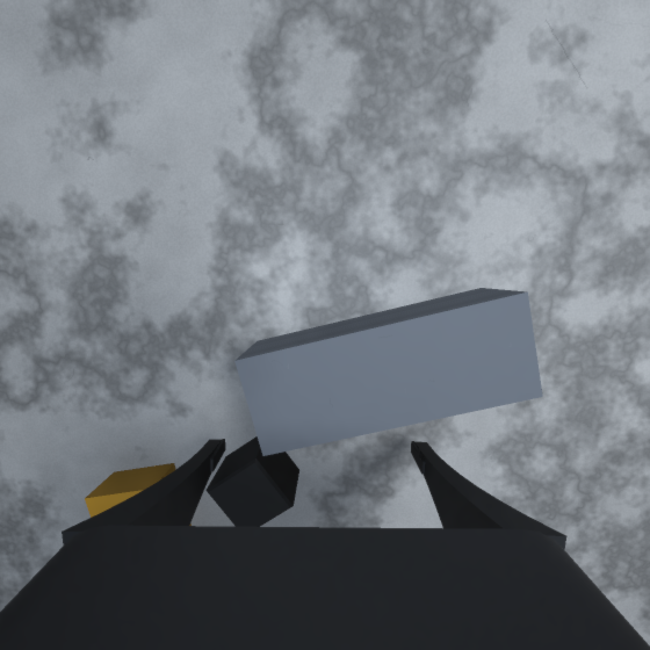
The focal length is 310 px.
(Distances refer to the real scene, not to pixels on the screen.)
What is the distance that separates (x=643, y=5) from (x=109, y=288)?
0.232 meters

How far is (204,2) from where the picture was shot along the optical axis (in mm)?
116

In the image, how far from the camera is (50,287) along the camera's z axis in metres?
0.135

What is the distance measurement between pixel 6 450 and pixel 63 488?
3.2cm

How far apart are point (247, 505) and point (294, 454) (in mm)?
30

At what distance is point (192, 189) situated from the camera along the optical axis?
127mm

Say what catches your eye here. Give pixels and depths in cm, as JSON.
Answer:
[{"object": "cube", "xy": [254, 485], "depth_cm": 12.0}, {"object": "block", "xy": [391, 369], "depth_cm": 10.4}]

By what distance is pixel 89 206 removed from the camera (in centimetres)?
12.9

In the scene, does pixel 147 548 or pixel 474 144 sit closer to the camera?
pixel 147 548

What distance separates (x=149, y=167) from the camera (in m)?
0.126

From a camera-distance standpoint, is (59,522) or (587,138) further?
(59,522)

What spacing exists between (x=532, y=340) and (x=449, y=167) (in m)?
0.073

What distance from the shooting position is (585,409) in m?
0.137

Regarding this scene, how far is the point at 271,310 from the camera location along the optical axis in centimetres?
13.4

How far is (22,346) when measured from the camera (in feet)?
0.459

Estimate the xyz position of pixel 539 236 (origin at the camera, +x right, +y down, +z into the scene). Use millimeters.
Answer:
(87, -36, 126)

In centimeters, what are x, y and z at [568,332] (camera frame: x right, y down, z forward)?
(10.4, 0.3, 13.2)

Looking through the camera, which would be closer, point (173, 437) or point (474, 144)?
point (474, 144)
